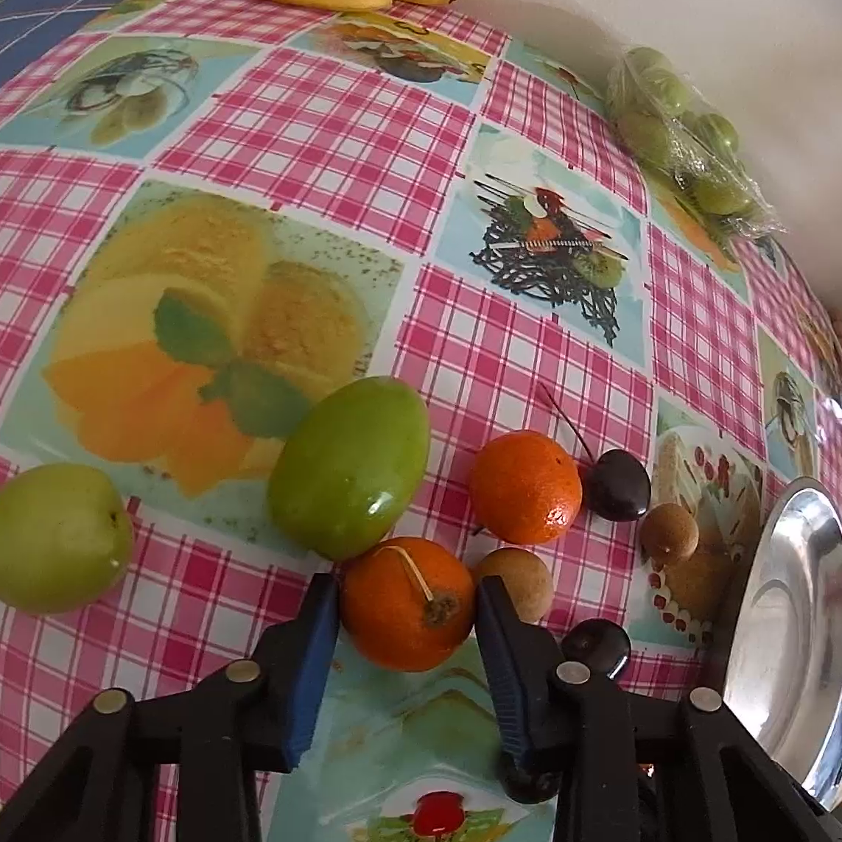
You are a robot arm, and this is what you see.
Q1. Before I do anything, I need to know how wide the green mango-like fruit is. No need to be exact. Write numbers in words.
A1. Four centimetres.

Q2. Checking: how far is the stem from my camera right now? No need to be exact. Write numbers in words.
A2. Eleven centimetres.

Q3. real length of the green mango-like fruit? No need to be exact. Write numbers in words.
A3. Five centimetres.

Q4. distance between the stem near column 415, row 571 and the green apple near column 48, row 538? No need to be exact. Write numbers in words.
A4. Nine centimetres.

